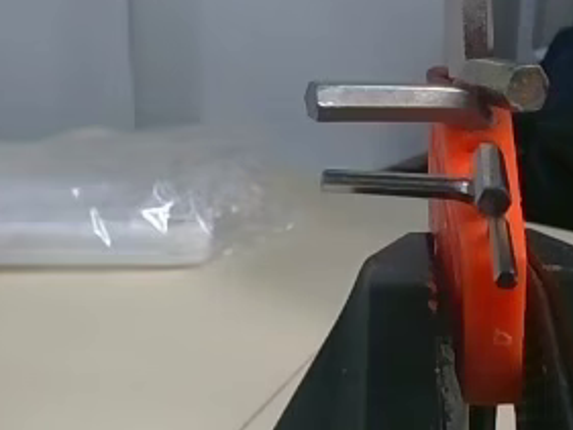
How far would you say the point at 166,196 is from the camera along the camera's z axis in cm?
53.8

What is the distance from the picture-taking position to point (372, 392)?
6.7cm

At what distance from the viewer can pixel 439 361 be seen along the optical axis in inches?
2.76

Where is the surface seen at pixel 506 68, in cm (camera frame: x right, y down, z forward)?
(2.2, -1.5, 7.7)

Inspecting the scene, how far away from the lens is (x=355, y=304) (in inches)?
3.10

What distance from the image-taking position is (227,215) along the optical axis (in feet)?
1.84

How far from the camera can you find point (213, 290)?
0.51m

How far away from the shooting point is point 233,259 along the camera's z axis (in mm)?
552

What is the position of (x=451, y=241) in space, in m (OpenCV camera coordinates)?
(0.017, 0.003, 0.081)

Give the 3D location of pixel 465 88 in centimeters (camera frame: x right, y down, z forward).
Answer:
(1.9, -1.3, 8.2)

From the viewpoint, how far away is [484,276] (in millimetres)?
75

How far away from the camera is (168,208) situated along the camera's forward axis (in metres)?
0.53
